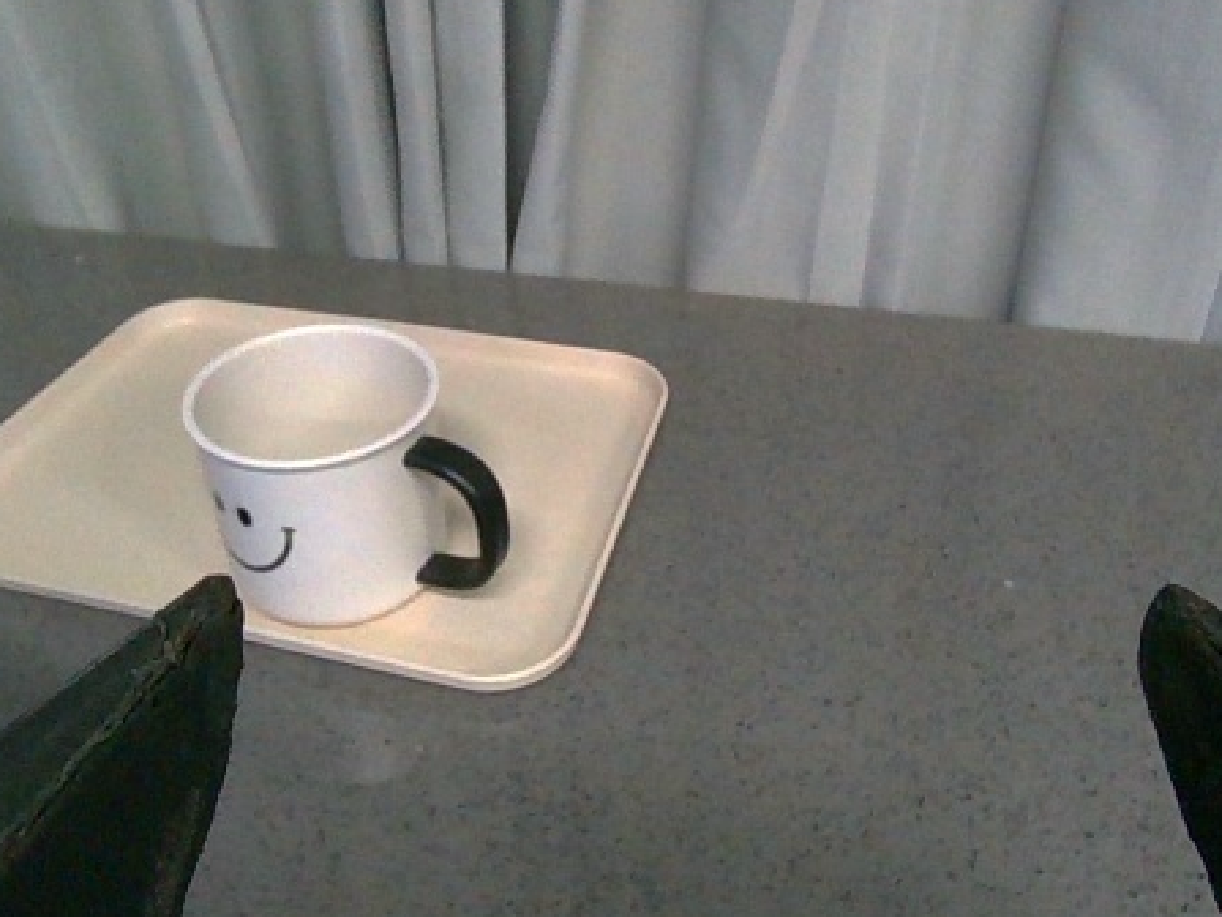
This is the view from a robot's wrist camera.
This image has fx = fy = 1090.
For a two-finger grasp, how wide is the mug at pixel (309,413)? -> around 8.7 centimeters
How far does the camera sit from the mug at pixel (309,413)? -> around 46.7 centimeters
